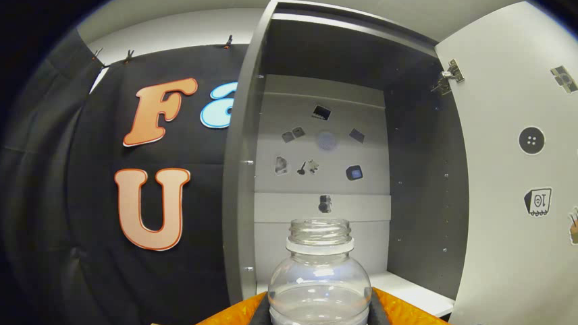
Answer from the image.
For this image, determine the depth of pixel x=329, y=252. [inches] Roughly 4.0in.
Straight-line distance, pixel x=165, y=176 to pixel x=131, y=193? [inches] Roughly 6.4in.
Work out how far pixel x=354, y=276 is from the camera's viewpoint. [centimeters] Roughly 9.8cm.
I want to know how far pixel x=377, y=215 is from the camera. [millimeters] Roughly 509mm.
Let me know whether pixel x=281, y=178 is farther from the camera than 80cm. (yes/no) No.
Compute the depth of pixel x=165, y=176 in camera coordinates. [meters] Roughly 0.655m.
